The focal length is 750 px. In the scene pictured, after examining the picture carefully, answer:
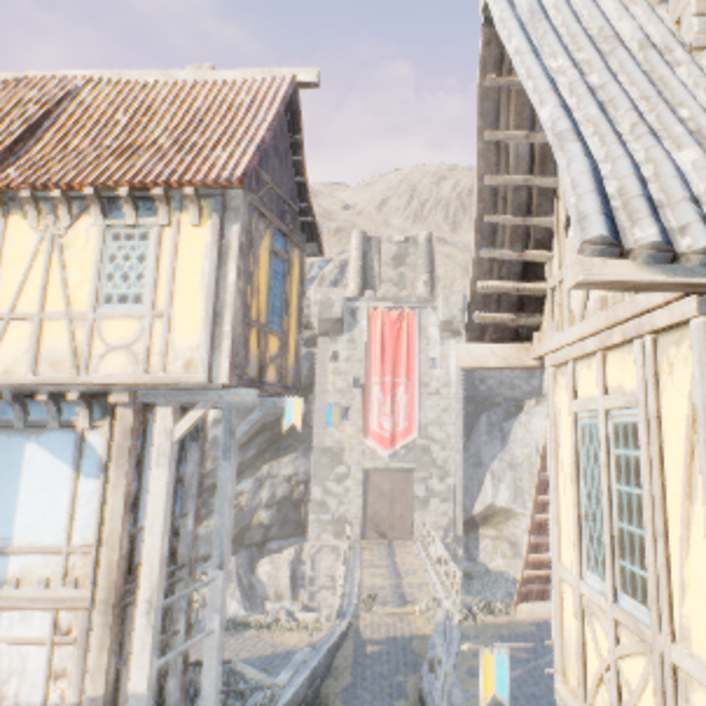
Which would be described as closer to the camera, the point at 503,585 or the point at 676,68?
the point at 676,68

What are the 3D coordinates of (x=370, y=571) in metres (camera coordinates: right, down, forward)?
(1.14, 9.54, 36.05)

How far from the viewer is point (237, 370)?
12008mm

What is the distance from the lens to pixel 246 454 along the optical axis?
1861 inches

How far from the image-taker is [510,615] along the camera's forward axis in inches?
1071

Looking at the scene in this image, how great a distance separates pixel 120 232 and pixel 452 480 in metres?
36.7

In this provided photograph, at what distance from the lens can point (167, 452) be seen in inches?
477

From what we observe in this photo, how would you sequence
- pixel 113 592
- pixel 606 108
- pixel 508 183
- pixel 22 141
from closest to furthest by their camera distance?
pixel 606 108
pixel 508 183
pixel 113 592
pixel 22 141

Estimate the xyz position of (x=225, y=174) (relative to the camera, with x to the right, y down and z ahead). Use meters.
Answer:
(-1.87, -2.79, 11.61)

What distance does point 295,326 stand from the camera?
15190 millimetres

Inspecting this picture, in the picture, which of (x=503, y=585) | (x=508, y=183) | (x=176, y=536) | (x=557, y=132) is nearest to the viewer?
(x=557, y=132)

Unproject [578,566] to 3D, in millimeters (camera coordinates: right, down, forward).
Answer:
(1908, 1736, 6318)

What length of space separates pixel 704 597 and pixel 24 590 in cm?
1084

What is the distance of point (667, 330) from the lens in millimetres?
4364

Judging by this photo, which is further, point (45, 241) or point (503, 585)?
point (503, 585)

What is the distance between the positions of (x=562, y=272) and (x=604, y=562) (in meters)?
2.45

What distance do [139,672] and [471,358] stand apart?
7108mm

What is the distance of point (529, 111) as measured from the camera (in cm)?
640

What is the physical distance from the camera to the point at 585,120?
4.15m

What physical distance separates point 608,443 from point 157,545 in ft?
26.8

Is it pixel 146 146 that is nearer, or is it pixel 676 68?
pixel 676 68

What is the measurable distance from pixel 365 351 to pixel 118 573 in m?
35.3

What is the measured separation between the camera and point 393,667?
2432 centimetres
